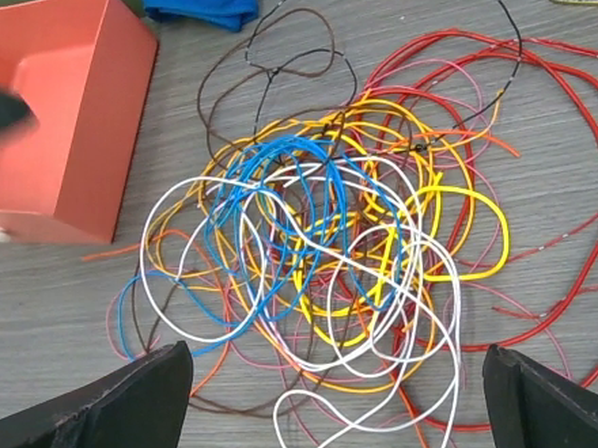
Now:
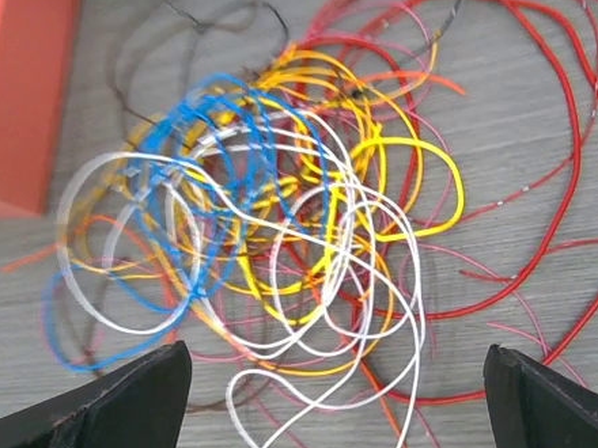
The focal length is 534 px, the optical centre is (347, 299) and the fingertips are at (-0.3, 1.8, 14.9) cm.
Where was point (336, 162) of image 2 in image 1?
[395, 203]
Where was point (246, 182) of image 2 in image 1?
[311, 212]
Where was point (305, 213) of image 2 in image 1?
[360, 247]
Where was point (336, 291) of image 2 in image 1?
[382, 319]
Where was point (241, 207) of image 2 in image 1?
[305, 232]
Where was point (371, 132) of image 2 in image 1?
[432, 179]
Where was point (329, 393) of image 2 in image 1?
[367, 415]
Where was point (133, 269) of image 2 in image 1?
[198, 280]
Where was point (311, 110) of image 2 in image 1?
[378, 155]
